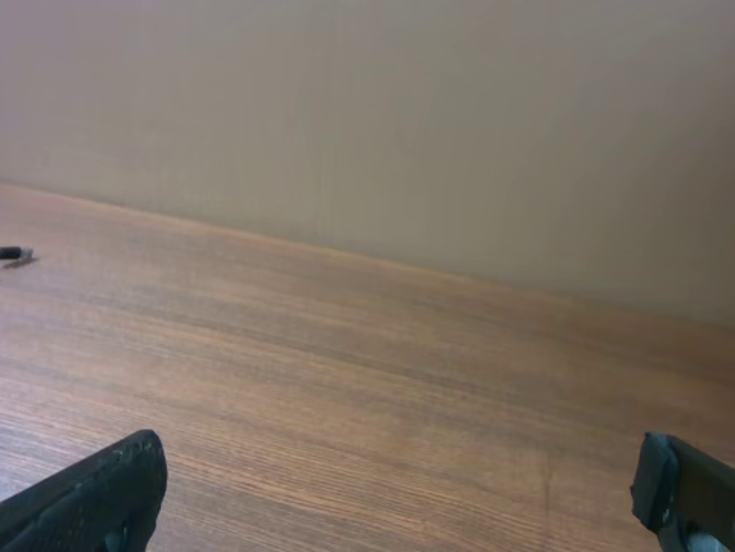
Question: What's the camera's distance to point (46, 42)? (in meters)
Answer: around 0.655 m

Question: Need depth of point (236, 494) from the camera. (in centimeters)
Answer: around 30.7 cm

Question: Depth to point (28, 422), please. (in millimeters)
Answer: around 346 mm

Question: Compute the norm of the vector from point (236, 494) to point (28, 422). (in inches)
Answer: around 6.1 in

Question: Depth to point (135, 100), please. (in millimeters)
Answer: around 657 mm

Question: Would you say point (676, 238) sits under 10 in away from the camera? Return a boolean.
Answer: false

